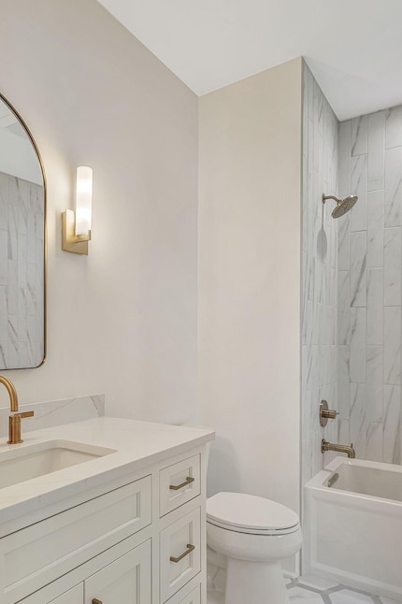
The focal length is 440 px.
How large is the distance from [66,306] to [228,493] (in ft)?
4.06

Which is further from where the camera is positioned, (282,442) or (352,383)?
(352,383)

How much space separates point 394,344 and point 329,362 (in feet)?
1.42

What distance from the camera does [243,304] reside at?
2.50m

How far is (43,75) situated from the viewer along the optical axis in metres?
1.69

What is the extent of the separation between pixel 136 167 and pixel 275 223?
2.57 ft

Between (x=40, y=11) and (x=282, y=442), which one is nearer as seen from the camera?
(x=40, y=11)

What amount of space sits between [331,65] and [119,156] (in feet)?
4.26

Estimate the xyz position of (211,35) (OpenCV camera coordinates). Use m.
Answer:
(0.04, -1.25, 2.28)

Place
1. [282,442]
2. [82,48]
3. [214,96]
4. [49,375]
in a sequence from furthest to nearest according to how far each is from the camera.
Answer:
1. [214,96]
2. [282,442]
3. [82,48]
4. [49,375]

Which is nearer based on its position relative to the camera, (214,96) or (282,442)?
(282,442)

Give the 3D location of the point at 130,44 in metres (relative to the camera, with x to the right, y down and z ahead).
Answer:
(-0.33, -1.18, 2.20)

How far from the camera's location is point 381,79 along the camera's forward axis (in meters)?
2.69

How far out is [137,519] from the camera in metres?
1.12

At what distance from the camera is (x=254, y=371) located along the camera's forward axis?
2.42 m

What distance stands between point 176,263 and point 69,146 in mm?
860

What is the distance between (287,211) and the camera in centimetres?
242

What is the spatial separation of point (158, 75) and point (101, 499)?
2139 millimetres

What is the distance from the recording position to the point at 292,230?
239cm

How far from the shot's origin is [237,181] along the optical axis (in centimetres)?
259

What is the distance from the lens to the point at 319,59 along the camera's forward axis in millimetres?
2495

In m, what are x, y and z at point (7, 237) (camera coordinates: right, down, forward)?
(-0.65, -0.21, 1.48)

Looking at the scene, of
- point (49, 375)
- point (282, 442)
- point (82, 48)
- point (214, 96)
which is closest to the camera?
point (49, 375)
